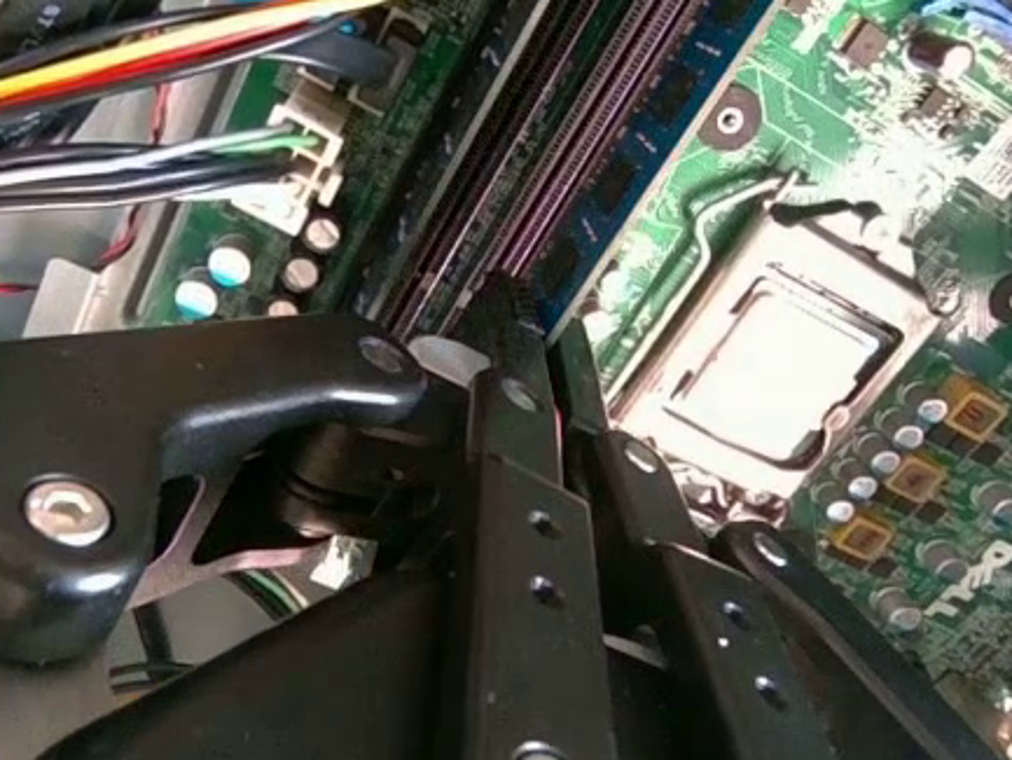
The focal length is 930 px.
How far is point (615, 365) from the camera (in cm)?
19.1
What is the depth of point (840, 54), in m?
0.163
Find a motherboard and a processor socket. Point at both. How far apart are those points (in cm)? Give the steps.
Motherboard: at (854, 185), depth ≈ 17.5 cm
Processor socket: at (807, 326), depth ≈ 18.4 cm
Gap across the image ≈ 2.6 cm
Depth gap = 18.4 − 17.5 = 0.9 cm
Total distance = √(gap across the image² + depth gap²) = √(2.6² + 0.9²) = 2.8 cm
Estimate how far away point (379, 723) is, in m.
0.071
